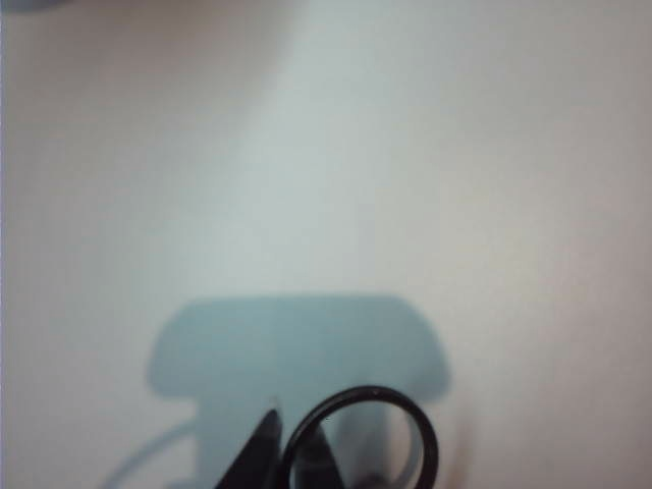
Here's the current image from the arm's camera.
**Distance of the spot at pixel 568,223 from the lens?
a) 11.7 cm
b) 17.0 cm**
a) 11.7 cm

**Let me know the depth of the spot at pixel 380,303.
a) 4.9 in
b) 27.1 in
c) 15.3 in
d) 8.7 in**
a) 4.9 in

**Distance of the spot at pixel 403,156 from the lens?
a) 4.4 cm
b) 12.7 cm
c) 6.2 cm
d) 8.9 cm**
b) 12.7 cm

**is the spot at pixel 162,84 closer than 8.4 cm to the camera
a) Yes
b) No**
b) No

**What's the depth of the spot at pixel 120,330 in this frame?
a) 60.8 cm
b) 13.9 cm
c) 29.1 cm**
b) 13.9 cm

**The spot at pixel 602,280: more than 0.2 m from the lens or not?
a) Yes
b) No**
b) No

